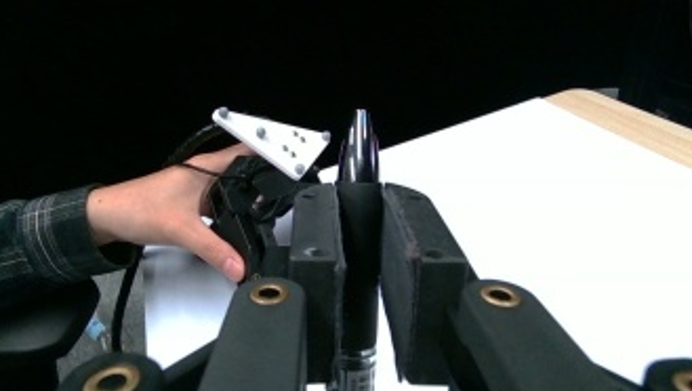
Given point (99,28) and the black pen seen at (356,211), return the one closer to the camera.
=> The black pen seen at (356,211) is closer.
How far does point (644,316) lie from the point of view of this shot?
=> It's roughly 322 mm from the lens.
point (306,87) vs point (392,160), which is further away
=> Farther: point (306,87)
For my depth test, please say which of point (520,7) and point (558,108) is the farther object.
=> Farther: point (520,7)
What's the straight distance from point (520,7) over to the black pen seen at (356,211)?
=> Roughly 1176 mm.
Can you tell how far point (434,162) is from the camera?
=> 501 mm, roughly.
